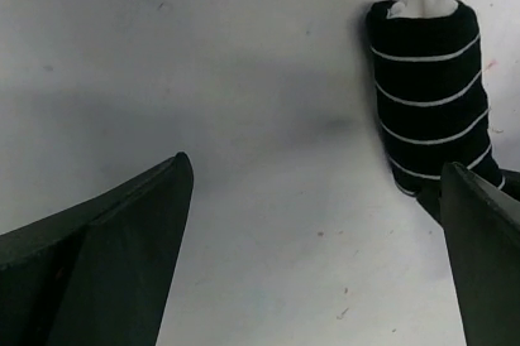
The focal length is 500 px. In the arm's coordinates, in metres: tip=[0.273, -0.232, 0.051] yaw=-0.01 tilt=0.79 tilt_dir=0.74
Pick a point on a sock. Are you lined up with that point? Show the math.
Sock: at (425, 35)
Spot straight below the gripper: (251, 125)
Error right in the picture ~ 0.050 m
Error up in the picture ~ 0.033 m
Picture right, in the arm's axes = (cos(yaw), sin(yaw)) = (cos(-0.01), sin(-0.01)) = (1.000, -0.010)
Picture up, in the arm's axes = (-sin(yaw), cos(yaw)) = (0.010, 1.000)
Move = error right * picture right + error up * picture up = 0.050 * (1.000, -0.010) + 0.033 * (0.010, 1.000) = (0.050, 0.033) m
Goal = tip + move = (0.273, -0.232) + (0.050, 0.033) = (0.323, -0.199) m
Distance to move = sqrt(0.050**2 + 0.033**2) = 0.060 m
Lined up (within 0.02 m)? 0.060 >= 0.02, so no
